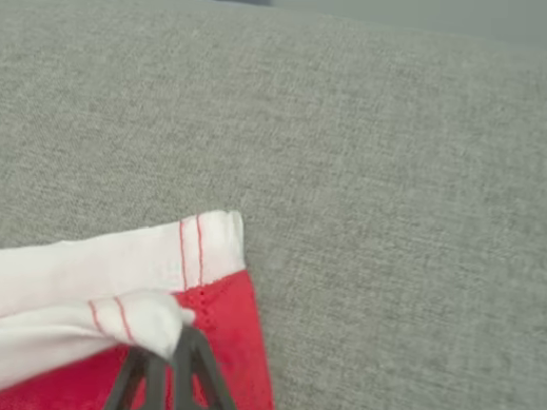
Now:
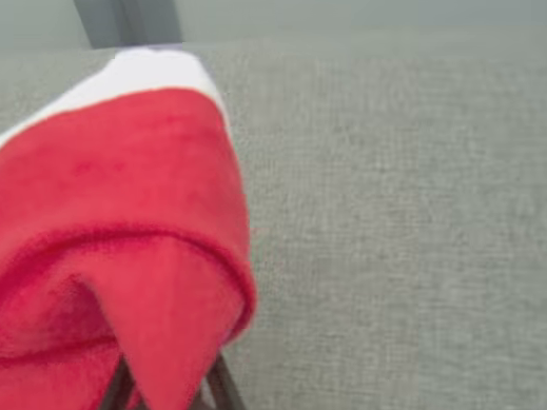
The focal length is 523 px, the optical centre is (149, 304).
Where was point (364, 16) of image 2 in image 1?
[497, 16]
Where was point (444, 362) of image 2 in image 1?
out of view
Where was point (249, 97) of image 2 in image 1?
[365, 112]
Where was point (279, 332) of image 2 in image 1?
out of view
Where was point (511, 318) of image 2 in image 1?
out of view
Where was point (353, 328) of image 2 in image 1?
out of view
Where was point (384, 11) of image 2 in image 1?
[523, 14]
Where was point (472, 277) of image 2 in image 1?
out of view
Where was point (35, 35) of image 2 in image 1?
out of view
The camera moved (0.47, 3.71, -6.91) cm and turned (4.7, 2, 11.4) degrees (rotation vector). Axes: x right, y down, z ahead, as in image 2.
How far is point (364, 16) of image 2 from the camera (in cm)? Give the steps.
Same point in image 1: (497, 16)
Lens distortion: too large to triangulate
Depth: about 49.5 cm
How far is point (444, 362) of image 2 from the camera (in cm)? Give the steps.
Same point in image 1: out of view, so can't triangulate
Depth: about 16.7 cm
